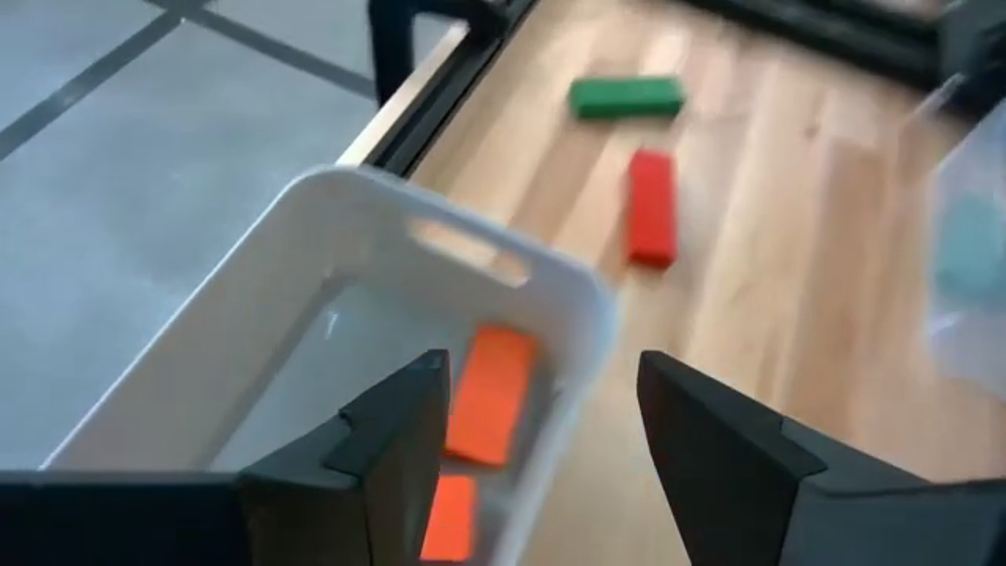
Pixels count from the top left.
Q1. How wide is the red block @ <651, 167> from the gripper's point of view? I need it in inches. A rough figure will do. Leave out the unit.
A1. 1

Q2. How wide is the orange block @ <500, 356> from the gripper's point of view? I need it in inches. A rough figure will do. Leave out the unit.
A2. 1

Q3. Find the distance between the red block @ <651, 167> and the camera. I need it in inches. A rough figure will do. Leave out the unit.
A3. 12

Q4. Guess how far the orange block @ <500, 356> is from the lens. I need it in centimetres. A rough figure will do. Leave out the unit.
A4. 24

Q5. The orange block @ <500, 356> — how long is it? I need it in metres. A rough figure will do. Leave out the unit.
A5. 0.06

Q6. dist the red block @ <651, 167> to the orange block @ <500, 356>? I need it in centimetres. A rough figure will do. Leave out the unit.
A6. 16

